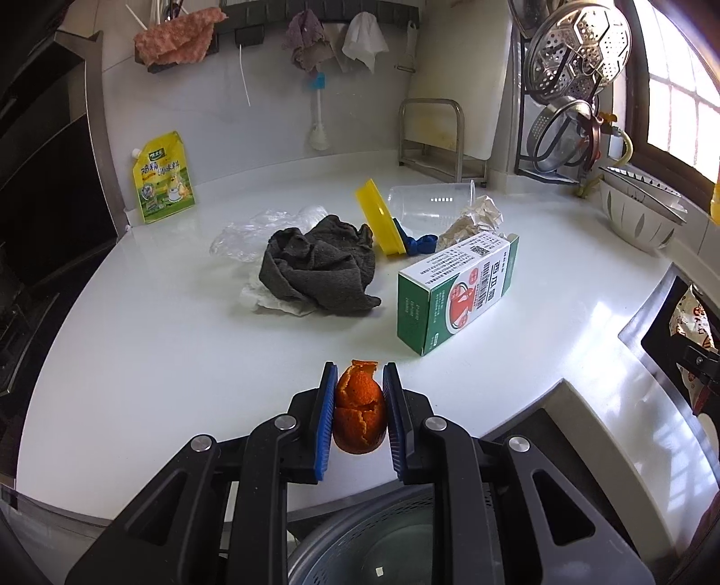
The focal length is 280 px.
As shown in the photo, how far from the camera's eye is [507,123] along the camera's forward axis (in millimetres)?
373

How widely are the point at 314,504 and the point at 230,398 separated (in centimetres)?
8.3

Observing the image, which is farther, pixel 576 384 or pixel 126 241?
pixel 126 241

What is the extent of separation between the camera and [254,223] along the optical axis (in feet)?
0.823

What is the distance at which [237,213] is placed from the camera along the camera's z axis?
0.402 m

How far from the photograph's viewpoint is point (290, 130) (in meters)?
0.491

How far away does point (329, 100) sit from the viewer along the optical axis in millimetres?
471

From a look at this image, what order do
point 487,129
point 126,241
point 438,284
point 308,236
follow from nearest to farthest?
point 438,284 → point 308,236 → point 487,129 → point 126,241

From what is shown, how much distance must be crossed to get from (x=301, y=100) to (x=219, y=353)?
21.08 inches

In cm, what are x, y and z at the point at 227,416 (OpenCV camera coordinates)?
(-7.8, 6.8, 13.9)

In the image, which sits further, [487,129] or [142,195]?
[142,195]

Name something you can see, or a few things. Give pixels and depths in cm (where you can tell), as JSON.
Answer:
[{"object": "yellow pouch", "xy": [162, 180], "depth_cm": 42.1}, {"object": "clear plastic bag", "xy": [252, 234]}, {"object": "green-and-white carton", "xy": [455, 293], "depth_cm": 15.7}, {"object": "clear plastic cup", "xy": [428, 203]}, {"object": "dark cloth", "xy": [320, 266], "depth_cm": 20.0}, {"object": "yellow lid", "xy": [378, 216], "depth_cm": 22.1}]

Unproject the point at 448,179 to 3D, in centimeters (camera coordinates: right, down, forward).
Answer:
(16.7, -22.9, 46.6)

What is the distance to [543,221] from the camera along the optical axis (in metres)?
0.353

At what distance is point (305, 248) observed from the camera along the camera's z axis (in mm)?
196

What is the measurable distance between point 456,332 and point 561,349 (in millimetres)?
86

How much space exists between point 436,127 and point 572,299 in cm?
41.9

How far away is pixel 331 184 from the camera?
1.597 ft
